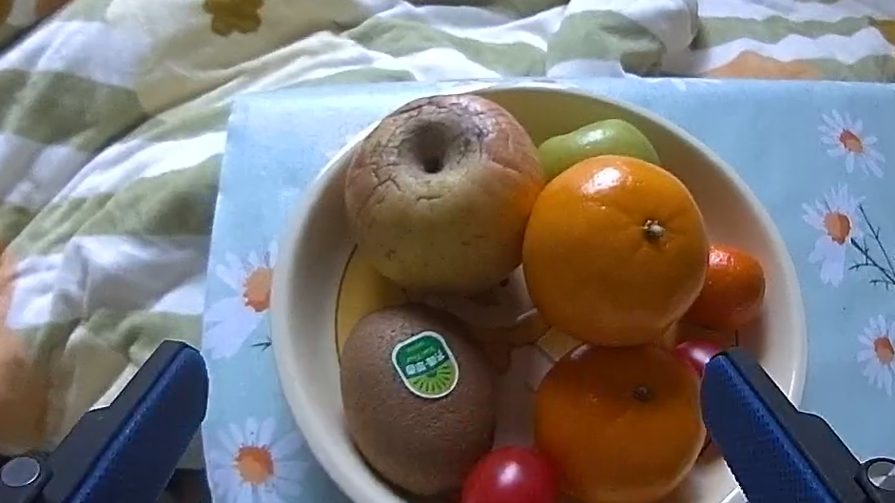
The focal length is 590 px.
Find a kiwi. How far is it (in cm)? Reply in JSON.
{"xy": [420, 412], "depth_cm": 16.3}
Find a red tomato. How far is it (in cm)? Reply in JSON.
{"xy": [510, 493], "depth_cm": 14.7}
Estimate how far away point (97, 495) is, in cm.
6.4
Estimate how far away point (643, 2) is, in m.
0.549
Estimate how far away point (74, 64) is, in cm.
49.3
